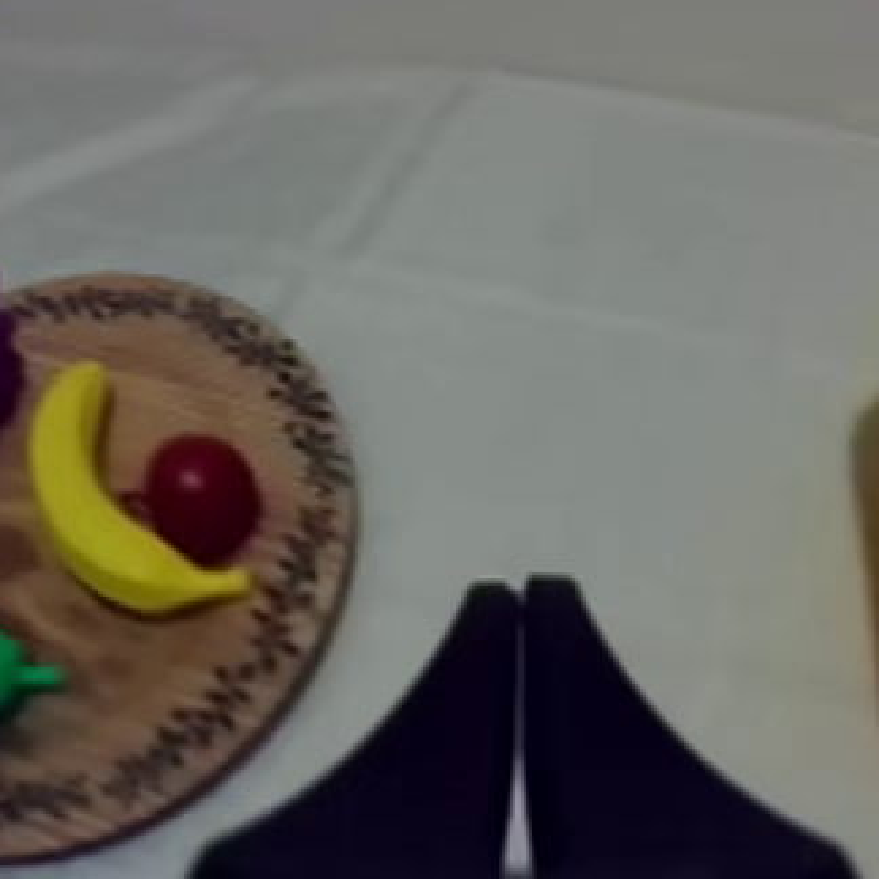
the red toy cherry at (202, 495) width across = 5.2 cm
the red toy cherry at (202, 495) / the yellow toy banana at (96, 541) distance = 4.9 cm
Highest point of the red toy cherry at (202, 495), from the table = 4.6 cm
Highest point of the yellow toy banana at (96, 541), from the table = 3.7 cm
